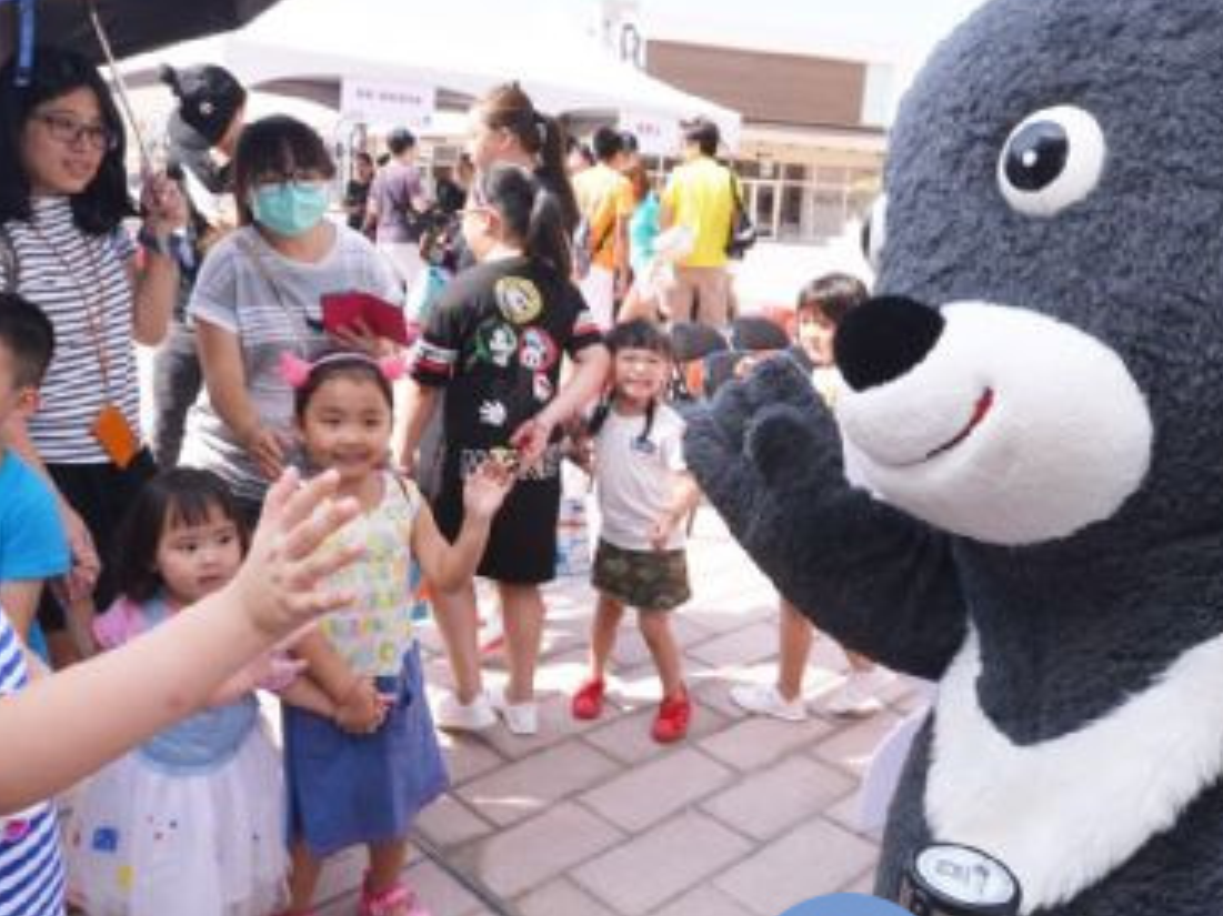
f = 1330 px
Where along the depth axis is the woman holding umbrella at <68, 268>, counting from the camera?
7.5 ft
